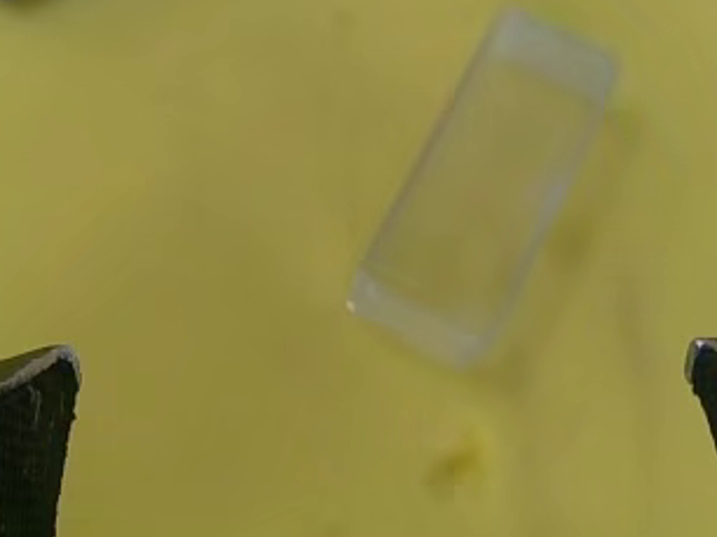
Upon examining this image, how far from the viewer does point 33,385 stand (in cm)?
8.8

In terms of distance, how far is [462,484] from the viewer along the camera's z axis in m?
0.220

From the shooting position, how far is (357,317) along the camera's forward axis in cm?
23.2

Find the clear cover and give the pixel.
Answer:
[481, 188]

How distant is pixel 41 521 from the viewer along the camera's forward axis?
8.9 centimetres

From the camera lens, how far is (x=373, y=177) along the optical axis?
9.67 inches

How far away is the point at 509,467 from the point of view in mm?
222
